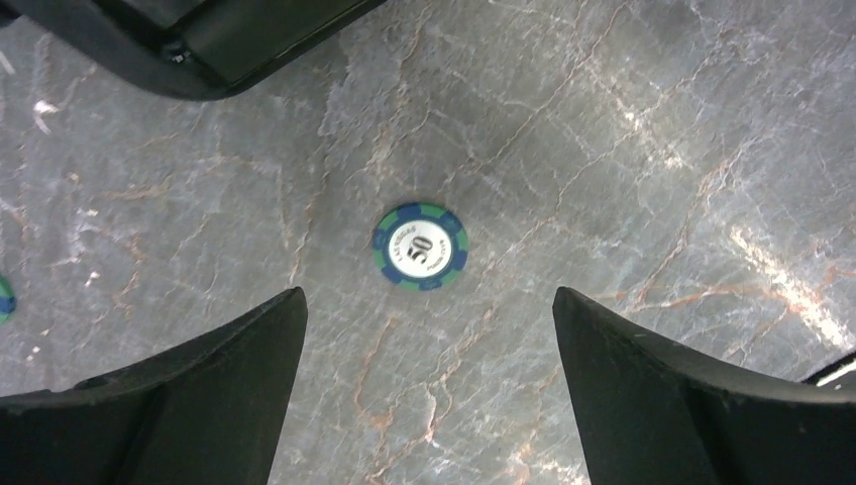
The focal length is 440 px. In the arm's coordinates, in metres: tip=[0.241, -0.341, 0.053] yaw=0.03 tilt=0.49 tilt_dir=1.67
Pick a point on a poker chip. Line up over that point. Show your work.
Poker chip: pixel (420, 243)
Spot straight below the gripper: (433, 253)
Gap right in the image ≈ -0.005 m
Gap up in the image ≈ 0.004 m
Image right, in the arm's axes = (cos(yaw), sin(yaw)) = (cos(0.03), sin(0.03)) = (1.000, 0.030)
Image up, in the arm's axes = (-sin(yaw), cos(yaw)) = (-0.030, 1.000)
Move = gap right × image right + gap up × image up = -0.005 × (1.000, 0.030) + 0.004 × (-0.030, 1.000) = (-0.005, 0.004) m
New position = tip + move = (0.241, -0.341) + (-0.005, 0.004) = (0.236, -0.337) m
Length of the move = √((-0.005)² + 0.004²) = 0.006 m
Already lined up (within 0.02 m)? 0.006 < 0.02, so yes
